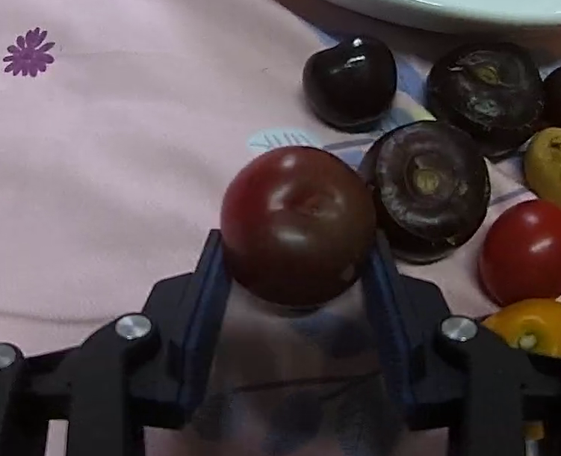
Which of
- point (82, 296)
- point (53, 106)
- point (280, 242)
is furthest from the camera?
point (53, 106)

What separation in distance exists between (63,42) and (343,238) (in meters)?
0.144

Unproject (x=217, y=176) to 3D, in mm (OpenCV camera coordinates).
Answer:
(-20, -16, 145)

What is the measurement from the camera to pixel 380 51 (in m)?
0.141

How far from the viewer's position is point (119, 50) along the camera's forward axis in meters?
0.165

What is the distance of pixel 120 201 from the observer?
0.140m

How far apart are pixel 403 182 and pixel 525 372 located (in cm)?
6.7

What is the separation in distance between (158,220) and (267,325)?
0.046 metres

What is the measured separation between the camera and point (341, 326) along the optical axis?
0.127 m

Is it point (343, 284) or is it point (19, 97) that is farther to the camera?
point (19, 97)

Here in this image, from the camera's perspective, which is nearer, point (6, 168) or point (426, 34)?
point (6, 168)

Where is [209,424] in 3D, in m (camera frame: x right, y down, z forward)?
(-0.019, 0.054, 0.116)

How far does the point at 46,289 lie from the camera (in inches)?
5.01

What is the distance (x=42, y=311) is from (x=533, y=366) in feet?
0.418

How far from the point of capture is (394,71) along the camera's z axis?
0.472 ft

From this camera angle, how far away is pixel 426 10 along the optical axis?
13.9cm

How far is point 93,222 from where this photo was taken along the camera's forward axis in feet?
0.448

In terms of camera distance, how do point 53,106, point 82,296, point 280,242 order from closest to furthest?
1. point 280,242
2. point 82,296
3. point 53,106

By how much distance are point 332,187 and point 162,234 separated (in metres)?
0.057

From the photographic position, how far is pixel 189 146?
0.488 feet

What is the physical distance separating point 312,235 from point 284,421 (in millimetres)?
54

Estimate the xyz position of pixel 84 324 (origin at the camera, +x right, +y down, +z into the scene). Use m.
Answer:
(-0.056, 0.030, 0.124)

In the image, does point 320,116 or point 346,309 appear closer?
point 346,309
